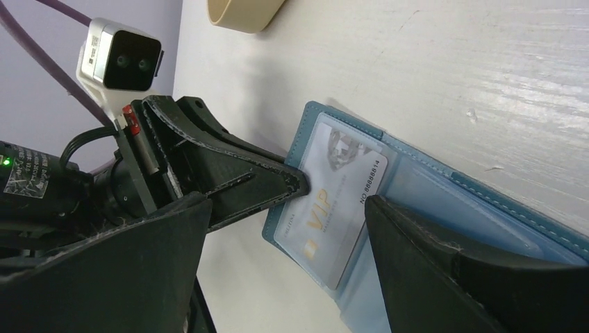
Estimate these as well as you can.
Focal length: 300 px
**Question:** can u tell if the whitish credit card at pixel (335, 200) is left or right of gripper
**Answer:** Right

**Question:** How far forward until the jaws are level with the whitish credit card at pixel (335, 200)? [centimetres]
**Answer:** 1.4cm

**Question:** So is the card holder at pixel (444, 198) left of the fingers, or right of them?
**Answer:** Right

